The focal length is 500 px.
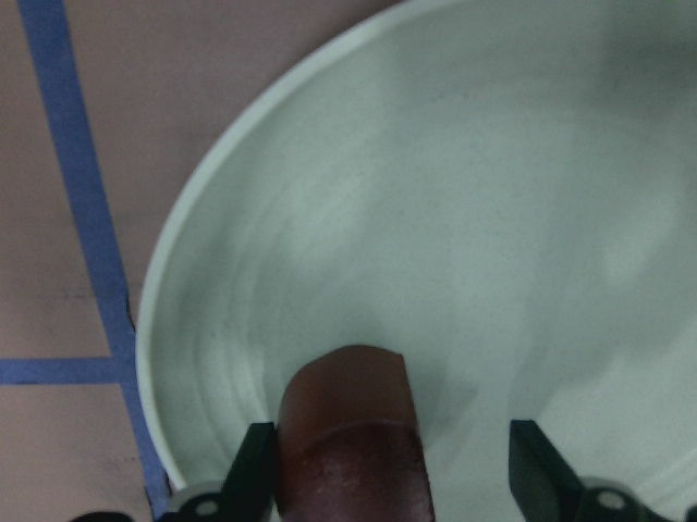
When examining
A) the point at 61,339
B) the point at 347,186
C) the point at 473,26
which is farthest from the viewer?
the point at 61,339

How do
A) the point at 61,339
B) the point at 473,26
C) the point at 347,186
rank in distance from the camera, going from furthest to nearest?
the point at 61,339
the point at 347,186
the point at 473,26

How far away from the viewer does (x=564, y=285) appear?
0.138 m

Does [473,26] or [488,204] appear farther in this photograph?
[488,204]

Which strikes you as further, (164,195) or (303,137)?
(164,195)

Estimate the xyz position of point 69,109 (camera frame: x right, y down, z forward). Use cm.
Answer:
(-6.8, -3.6, 12.1)

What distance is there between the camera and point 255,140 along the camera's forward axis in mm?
102

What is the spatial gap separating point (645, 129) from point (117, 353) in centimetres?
15.6

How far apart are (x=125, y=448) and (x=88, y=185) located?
0.303 feet

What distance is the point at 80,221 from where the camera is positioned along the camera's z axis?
13.3 centimetres

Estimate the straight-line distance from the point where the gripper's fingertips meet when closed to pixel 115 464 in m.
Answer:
0.095

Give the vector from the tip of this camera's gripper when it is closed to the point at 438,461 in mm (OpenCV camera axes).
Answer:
(16, 8, 6)

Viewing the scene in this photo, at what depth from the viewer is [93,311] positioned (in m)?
0.146

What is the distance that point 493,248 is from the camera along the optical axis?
0.133 m

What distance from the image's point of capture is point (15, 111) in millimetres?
121

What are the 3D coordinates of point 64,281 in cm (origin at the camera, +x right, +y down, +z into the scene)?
(-8.1, 0.6, 14.1)

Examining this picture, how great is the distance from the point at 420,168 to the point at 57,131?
90mm

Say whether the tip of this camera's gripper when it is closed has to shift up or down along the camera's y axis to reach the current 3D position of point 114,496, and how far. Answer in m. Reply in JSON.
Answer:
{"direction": "down", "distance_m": 0.026}

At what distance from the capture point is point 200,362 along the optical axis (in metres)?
0.136

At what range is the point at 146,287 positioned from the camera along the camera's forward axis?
0.113 metres

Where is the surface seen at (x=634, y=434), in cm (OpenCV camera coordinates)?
(9.0, 5.6, 16.1)

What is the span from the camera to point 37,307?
0.145 meters

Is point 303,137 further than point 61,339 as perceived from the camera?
No

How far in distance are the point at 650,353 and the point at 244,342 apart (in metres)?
0.118

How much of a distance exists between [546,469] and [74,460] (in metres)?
0.152

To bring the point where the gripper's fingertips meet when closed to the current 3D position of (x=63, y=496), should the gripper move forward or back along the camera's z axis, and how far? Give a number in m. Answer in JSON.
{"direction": "forward", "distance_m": 0.019}

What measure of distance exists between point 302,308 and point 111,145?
64 mm
